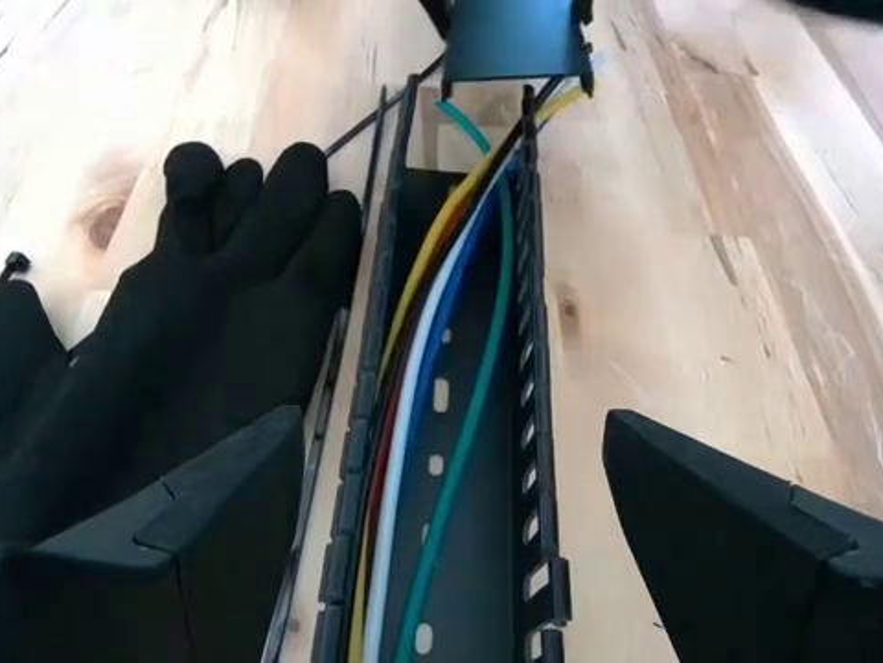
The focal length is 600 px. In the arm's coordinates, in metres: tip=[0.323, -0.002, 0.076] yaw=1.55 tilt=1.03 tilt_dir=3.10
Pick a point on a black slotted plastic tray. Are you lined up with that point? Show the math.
Black slotted plastic tray: at (486, 617)
Going straight down, the gripper lands at: (435, 568)
Error right in the picture ≈ 0.013 m
Error up in the picture ≈ -0.013 m
Picture right, in the arm's axes = (cos(yaw), sin(yaw)) = (cos(1.55), sin(1.55)) = (0.021, 1.000)
Picture up, in the arm's axes = (-sin(yaw), cos(yaw)) = (-1.000, 0.021)
Move = error right · picture right + error up · picture up = 0.013 · (0.021, 1.000) + (-0.013) · (-1.000, 0.021) = (0.013, 0.013) m
Goal = tip + move = (0.323, -0.002) + (0.013, 0.013) = (0.336, 0.011) m
Length of the move = √(0.013² + 0.013²) = 0.018 m
Lined up (within 0.02 m)? 0.018 < 0.02, so yes
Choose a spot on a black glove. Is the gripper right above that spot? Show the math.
Black glove: at (91, 417)
Going straight down, the gripper lands at: (435, 568)
Error right in the picture ≈ -0.099 m
Error up in the picture ≈ 0.034 m
Picture right, in the arm's axes = (cos(yaw), sin(yaw)) = (cos(1.55), sin(1.55)) = (0.021, 1.000)
Picture up, in the arm's axes = (-sin(yaw), cos(yaw)) = (-1.000, 0.021)
Move = error right · picture right + error up · picture up = -0.099 · (0.021, 1.000) + 0.034 · (-1.000, 0.021) = (-0.036, -0.098) m
Goal = tip + move = (0.323, -0.002) + (-0.036, -0.098) = (0.287, -0.100) m
Length of the move = √((-0.036)² + (-0.098)²) = 0.104 m
Lined up (within 0.02 m)? 0.104 ≥ 0.02, so no
